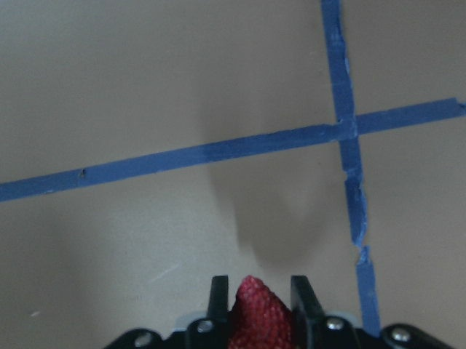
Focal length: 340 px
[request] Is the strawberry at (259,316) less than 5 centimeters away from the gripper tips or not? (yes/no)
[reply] Yes.
